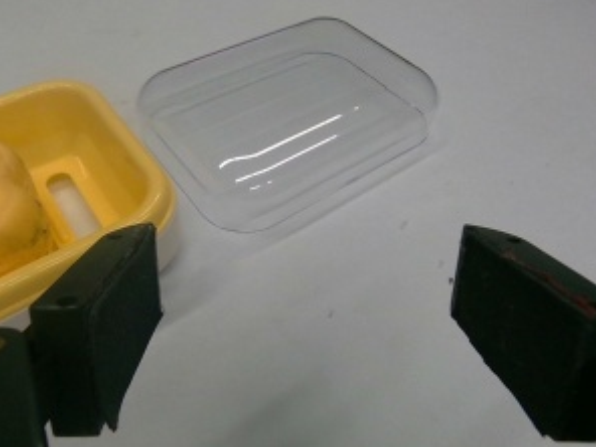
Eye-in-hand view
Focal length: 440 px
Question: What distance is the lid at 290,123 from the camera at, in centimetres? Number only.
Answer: 22.1

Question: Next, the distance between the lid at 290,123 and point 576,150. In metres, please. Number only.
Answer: 0.143

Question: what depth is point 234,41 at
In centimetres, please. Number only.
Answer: 26.6

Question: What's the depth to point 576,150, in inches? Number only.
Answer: 9.0

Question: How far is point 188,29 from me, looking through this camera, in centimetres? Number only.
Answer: 27.1

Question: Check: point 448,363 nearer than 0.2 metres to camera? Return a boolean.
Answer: True

